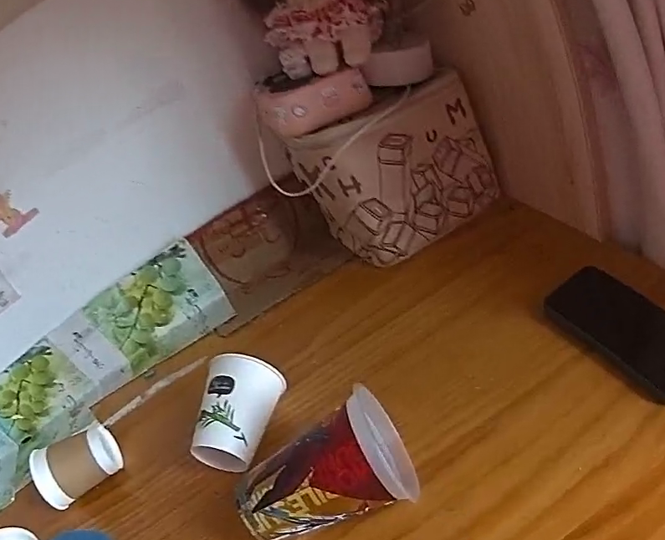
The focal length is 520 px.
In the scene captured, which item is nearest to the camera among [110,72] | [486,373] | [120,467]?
[486,373]

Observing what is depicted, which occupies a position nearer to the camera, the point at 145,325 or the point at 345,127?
the point at 345,127

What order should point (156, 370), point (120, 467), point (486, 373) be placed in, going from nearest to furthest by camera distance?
1. point (486, 373)
2. point (120, 467)
3. point (156, 370)

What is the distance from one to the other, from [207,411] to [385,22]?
42.2 cm

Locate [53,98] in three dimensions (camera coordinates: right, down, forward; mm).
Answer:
(-286, -208, 487)

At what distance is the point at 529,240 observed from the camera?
0.526 m

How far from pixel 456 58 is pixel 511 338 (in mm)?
302

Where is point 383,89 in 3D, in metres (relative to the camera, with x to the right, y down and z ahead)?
(0.061, -0.202, 0.547)

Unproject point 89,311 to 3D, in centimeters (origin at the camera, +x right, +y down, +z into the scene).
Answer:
(-29.8, 4.1, 58.7)

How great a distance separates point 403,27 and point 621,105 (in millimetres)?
236

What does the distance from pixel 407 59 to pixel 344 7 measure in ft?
0.294

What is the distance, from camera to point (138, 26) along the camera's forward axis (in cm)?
50.0

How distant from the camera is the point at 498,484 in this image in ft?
1.058

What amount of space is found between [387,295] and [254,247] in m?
0.202

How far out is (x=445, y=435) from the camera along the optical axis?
373 mm

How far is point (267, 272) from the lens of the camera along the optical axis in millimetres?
667

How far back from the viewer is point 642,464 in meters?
0.291

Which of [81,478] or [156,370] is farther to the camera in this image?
[156,370]

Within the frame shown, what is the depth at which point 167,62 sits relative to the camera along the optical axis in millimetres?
530

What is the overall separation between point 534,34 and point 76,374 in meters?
0.652

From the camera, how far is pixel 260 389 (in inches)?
16.71

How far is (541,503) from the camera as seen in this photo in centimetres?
29.9

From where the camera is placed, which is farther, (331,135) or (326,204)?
(326,204)
